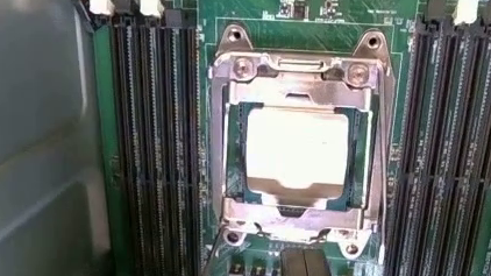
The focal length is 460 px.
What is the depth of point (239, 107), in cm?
19.5
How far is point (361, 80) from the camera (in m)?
0.183
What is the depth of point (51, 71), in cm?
17.7
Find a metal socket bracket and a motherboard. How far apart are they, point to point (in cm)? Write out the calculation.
Metal socket bracket: at (306, 82), depth: about 18.6 cm
Motherboard: at (363, 71), depth: about 18.2 cm
Difference in the image plane: about 2.3 cm
Depth difference = 18.6 - 18.2 = 0.4 cm
Straight-line distance = sqrt(difference in the image plane^2 + depth difference^2) = sqrt(2.3^2 + 0.4^2) = 2.3 cm
